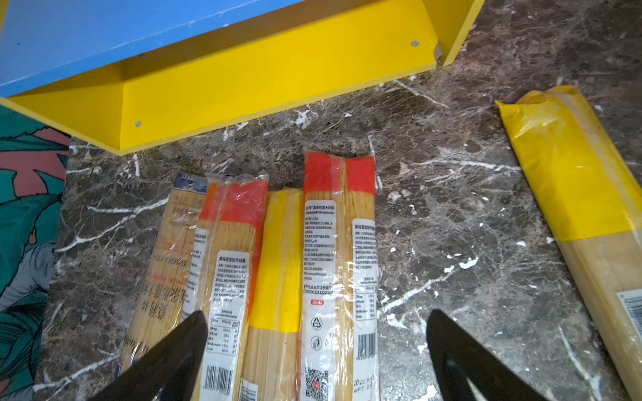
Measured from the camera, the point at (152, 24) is 203 mm away.
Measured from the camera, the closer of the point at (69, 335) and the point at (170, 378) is the point at (170, 378).
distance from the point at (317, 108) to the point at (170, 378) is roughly 306 mm
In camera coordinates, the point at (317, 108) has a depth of 322 mm.
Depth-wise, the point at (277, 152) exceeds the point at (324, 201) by 71 mm.
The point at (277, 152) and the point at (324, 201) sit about 114 mm from each other.
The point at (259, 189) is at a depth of 255 mm.
